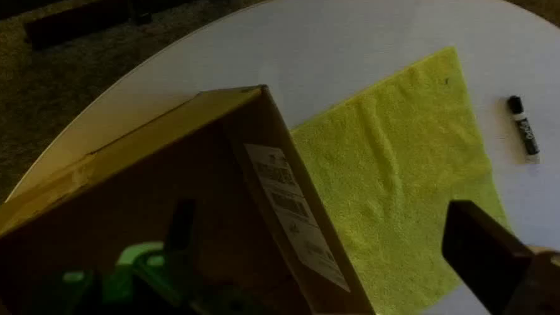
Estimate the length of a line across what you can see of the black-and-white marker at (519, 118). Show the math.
True span ≈ 11.4 cm
Endpoints: (511, 95), (534, 159)
Span in the image = sqrt((534 - 511)^2 + (159 - 95)^2) = 68 px
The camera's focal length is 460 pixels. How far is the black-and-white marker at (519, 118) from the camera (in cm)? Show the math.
Depth = focal length * true span / span in the image = 460 * 11.4 / 68 = 77.1 cm
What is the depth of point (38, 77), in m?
1.27
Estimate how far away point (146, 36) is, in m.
1.32
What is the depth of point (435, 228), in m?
0.73
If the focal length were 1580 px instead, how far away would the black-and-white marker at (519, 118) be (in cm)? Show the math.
Depth = focal length * true span / span in the image = 1580 * 11.4 / 68 = 264.9 cm
